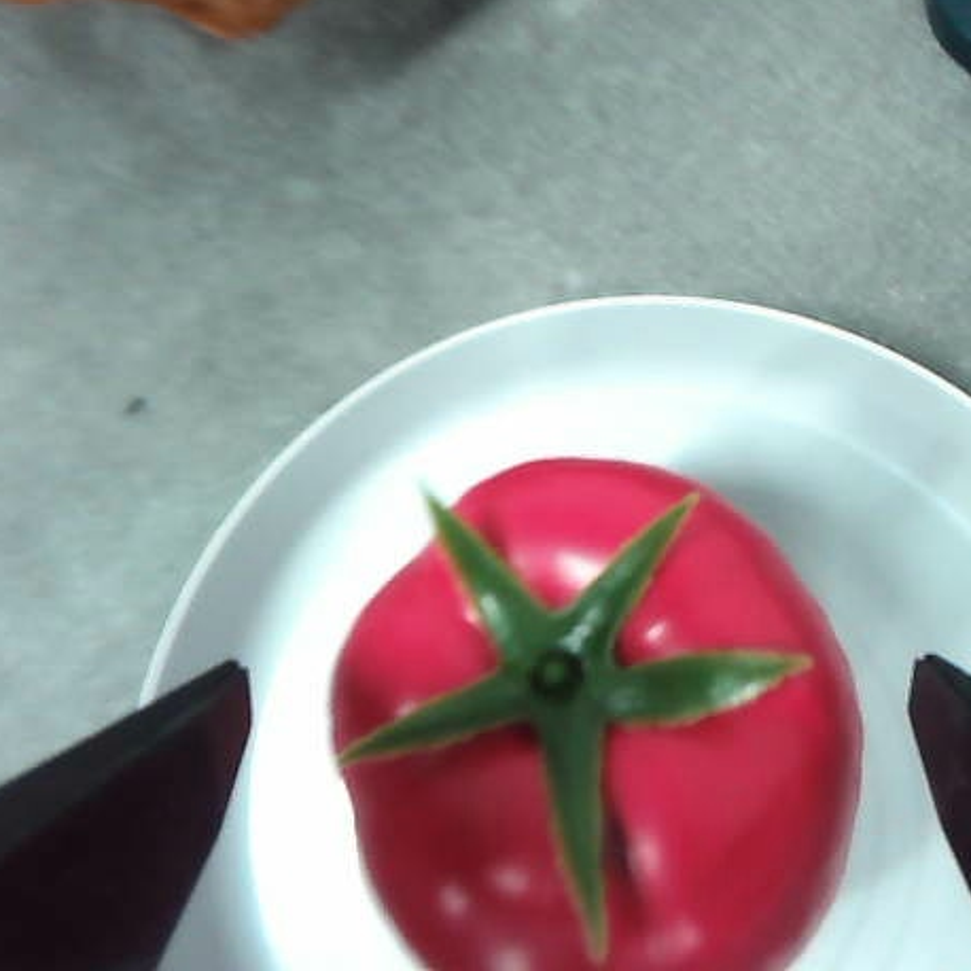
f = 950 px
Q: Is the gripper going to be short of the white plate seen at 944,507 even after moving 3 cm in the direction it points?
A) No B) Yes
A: B
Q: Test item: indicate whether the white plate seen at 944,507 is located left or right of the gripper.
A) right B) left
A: A
